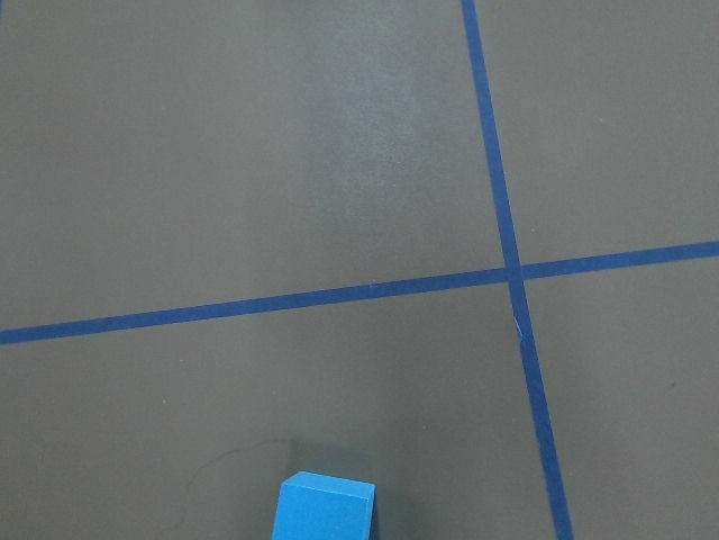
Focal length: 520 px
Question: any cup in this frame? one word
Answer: No

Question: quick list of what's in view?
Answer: blue block, blue lines, grey surface

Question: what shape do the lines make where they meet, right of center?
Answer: They cross to form a slightly tilted plus sign.

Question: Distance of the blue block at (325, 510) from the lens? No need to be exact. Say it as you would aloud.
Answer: Two hundred forty-one millimetres

